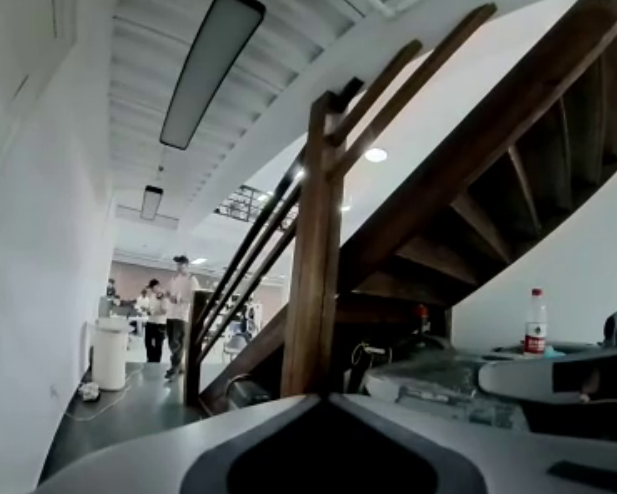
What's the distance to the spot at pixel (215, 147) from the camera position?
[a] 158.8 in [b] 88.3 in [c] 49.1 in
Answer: b
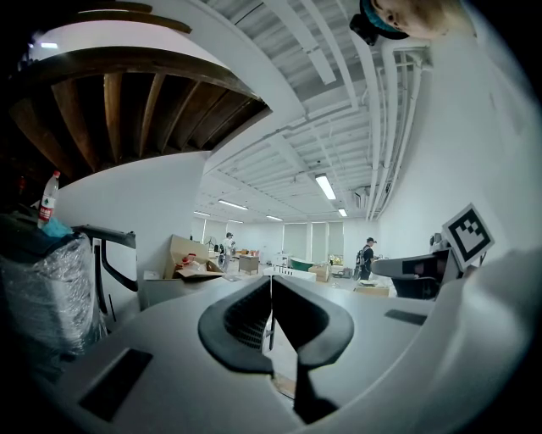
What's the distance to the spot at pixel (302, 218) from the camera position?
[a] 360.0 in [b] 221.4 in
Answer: b
